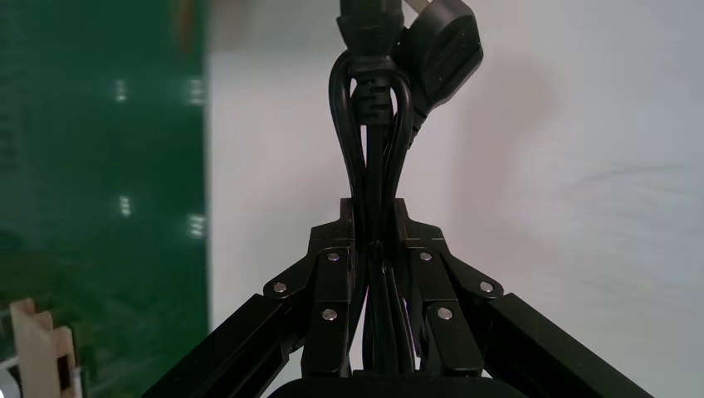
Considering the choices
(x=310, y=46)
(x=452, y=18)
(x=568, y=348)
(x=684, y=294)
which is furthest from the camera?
(x=310, y=46)

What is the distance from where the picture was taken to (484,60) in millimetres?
215

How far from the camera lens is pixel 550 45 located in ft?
0.649

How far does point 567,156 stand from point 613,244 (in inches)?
2.14

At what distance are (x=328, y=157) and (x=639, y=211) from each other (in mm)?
195

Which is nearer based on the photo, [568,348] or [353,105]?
[568,348]

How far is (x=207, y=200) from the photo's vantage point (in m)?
0.348

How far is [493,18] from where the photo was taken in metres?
0.209

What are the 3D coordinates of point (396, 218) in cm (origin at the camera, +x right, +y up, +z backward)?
(1.8, -0.6, -14.7)

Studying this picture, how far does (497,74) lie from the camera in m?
0.212

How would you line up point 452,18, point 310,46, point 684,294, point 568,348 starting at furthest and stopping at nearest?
point 310,46 > point 684,294 > point 452,18 > point 568,348

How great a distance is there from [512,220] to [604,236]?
0.157 feet

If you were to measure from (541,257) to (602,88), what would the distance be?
0.324ft

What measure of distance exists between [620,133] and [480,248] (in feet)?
0.322

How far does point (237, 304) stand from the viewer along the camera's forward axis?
347 mm

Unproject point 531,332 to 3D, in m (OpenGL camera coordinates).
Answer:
(0.043, -0.031, -0.087)

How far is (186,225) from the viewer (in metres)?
0.369

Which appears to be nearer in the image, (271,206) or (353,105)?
(353,105)

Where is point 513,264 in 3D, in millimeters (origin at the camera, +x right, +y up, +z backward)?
(99, -38, -223)

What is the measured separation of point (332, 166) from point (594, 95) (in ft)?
0.557

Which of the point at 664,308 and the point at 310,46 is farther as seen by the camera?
the point at 310,46

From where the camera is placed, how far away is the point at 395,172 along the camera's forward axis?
0.482ft

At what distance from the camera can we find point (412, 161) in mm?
244
